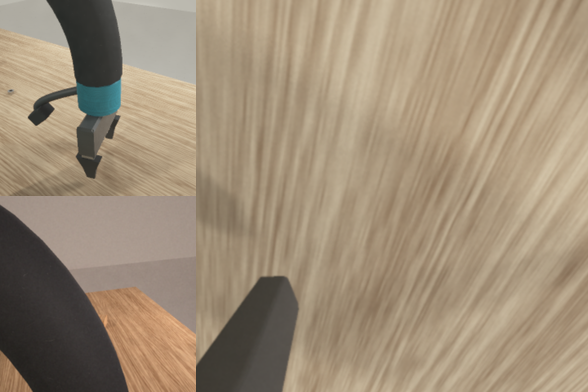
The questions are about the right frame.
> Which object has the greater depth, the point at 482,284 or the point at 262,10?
the point at 482,284
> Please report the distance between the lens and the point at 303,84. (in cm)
9.5 cm
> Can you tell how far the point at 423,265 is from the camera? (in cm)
13.2 cm
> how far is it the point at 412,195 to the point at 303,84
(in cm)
3.6 cm
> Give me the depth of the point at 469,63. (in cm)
8.8 cm
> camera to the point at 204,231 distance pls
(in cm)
12.7 cm
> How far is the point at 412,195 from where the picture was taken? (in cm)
11.4 cm
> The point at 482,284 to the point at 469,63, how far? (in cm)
7.1 cm
